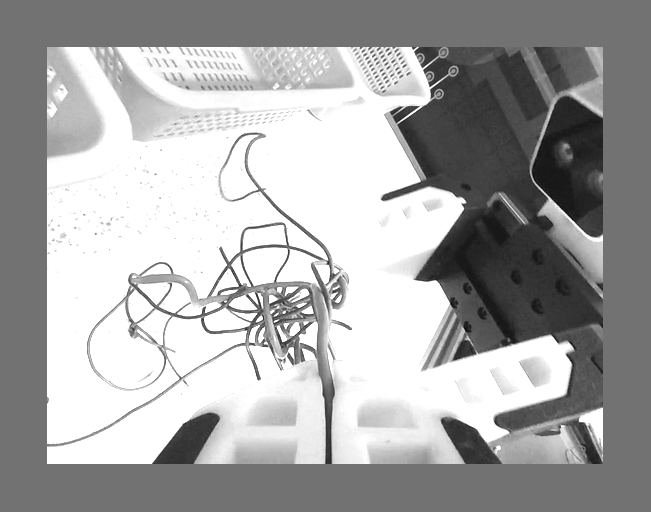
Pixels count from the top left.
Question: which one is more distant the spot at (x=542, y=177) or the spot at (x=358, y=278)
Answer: the spot at (x=358, y=278)

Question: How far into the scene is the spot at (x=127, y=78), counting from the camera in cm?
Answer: ~19.9 cm

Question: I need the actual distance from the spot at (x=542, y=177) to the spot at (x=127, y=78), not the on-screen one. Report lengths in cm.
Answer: ~22.9 cm

